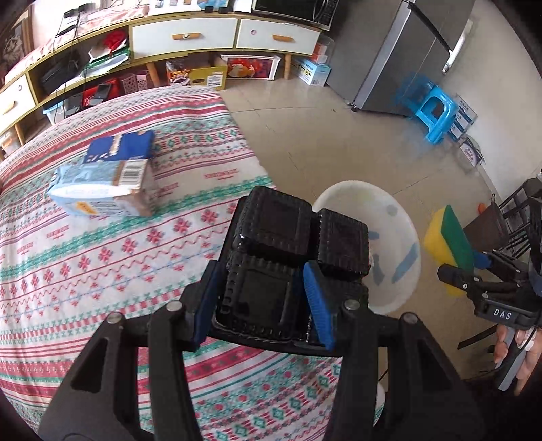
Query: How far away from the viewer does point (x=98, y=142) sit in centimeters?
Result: 18.5 centimetres.
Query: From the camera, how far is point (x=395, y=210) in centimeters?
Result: 27.5 centimetres.
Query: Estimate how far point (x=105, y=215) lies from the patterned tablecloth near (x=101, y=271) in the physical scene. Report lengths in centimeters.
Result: 5.9 centimetres.
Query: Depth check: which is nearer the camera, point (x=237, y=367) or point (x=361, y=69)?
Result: Point (x=237, y=367).
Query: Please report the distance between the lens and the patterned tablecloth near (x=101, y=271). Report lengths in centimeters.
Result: 14.4 centimetres.
